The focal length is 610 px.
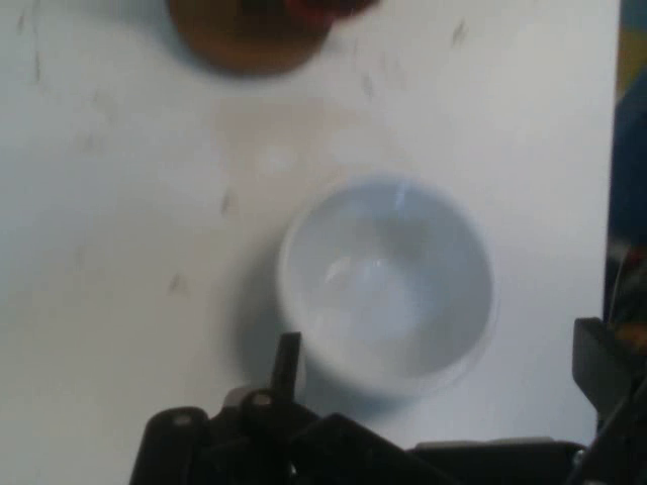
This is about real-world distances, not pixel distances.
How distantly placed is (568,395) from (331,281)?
0.19 m

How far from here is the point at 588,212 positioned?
0.51m

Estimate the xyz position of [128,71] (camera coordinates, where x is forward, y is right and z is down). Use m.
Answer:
(0.501, -0.159, -0.139)

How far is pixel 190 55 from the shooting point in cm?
51.5

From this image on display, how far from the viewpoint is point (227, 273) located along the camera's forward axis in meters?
0.44

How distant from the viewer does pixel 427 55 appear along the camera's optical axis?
564mm

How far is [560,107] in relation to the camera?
0.56m

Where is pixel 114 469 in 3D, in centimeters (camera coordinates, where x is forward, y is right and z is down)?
(37.1, -12.6, 13.7)

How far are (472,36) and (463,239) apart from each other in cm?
27.8

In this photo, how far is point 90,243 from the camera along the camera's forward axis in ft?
1.42

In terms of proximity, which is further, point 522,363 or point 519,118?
point 519,118

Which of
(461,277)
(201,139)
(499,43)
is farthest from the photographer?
(499,43)

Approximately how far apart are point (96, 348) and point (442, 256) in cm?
23.7

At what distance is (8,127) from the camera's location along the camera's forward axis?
470 millimetres

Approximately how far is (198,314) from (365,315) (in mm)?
116

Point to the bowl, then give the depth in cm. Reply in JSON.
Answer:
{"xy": [383, 293], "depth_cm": 42.9}

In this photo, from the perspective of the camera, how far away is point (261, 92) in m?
0.51

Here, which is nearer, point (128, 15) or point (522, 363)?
point (522, 363)
